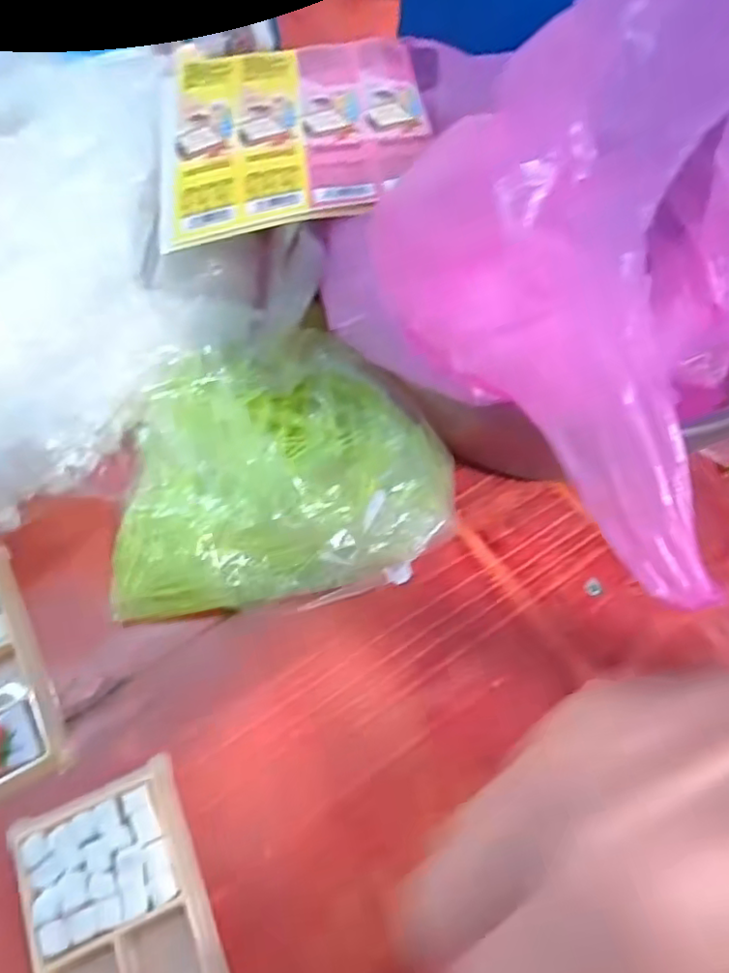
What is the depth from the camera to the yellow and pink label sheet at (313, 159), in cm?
38.6
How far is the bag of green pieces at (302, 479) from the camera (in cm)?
36.7
